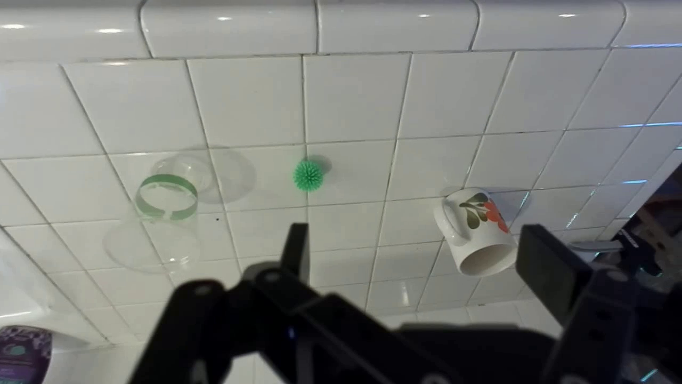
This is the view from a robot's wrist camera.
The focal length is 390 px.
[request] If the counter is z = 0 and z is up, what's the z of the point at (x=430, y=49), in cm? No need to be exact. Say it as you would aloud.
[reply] Zero centimetres
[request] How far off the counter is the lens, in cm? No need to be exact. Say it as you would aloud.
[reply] Thirty-six centimetres
